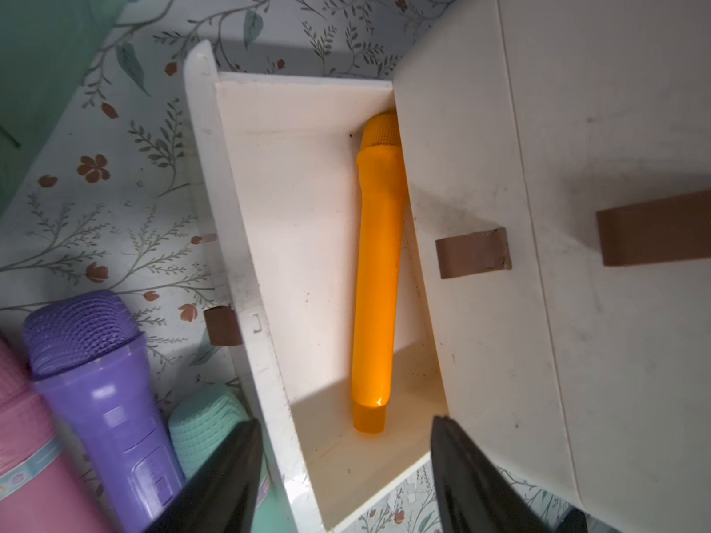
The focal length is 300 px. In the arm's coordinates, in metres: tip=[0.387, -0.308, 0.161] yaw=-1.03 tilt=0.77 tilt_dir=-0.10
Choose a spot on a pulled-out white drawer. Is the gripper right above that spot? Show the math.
Pulled-out white drawer: at (239, 259)
Spot straight below the gripper: (274, 384)
Gap right in the image: about -0.020 m
Gap up in the image: about 0.060 m
Image right, in the arm's axes = (cos(yaw), sin(yaw)) = (cos(-1.03), sin(-1.03)) = (0.515, -0.857)
Image up, in the arm's axes = (-sin(yaw), cos(yaw)) = (0.857, 0.515)
Move = gap right * image right + gap up * image up = -0.020 * (0.515, -0.857) + 0.060 * (0.857, 0.515) = (0.041, 0.048) m
Goal = tip + move = (0.387, -0.308) + (0.041, 0.048) = (0.428, -0.260) m
Distance to move = sqrt(0.041^2 + 0.048^2) = 0.063 m
Lined up (within 0.02 m)? 0.063 >= 0.02, so no
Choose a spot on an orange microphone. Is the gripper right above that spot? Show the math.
Orange microphone: at (376, 278)
Spot straight below the gripper: (274, 384)
Gap right in the image: about 0.091 m
Gap up in the image: about 0.058 m
Image right, in the arm's axes = (cos(yaw), sin(yaw)) = (cos(-1.03), sin(-1.03)) = (0.515, -0.857)
Image up, in the arm's axes = (-sin(yaw), cos(yaw)) = (0.857, 0.515)
Move = gap right * image right + gap up * image up = 0.091 * (0.515, -0.857) + 0.058 * (0.857, 0.515) = (0.097, -0.048) m
Goal = tip + move = (0.387, -0.308) + (0.097, -0.048) = (0.484, -0.356) m
Distance to move = sqrt(0.097^2 + (-0.048)^2) = 0.108 m
Lined up (within 0.02 m)? 0.108 >= 0.02, so no
